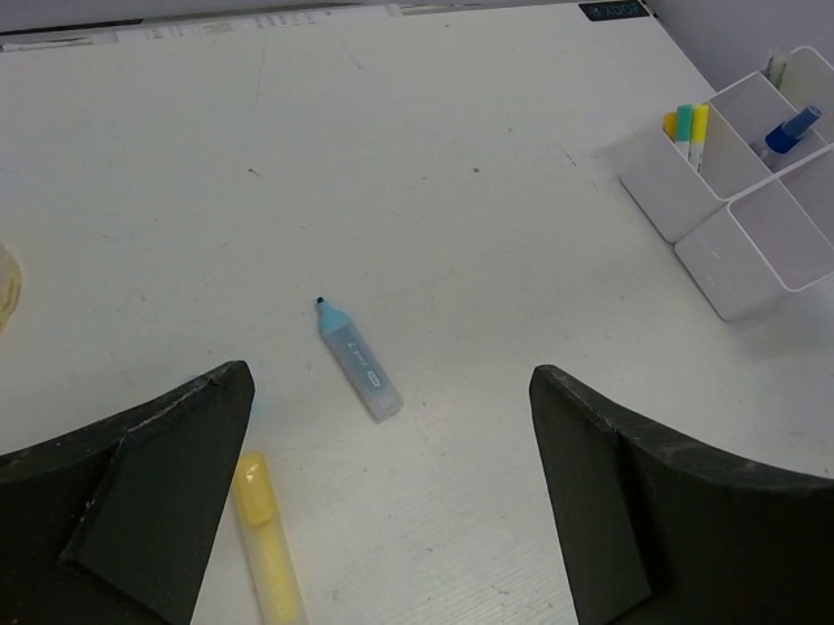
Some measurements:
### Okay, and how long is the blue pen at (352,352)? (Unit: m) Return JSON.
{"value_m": 0.102}

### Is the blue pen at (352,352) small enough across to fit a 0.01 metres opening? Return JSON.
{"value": false}

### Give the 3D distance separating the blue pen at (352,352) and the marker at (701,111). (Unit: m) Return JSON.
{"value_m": 0.370}

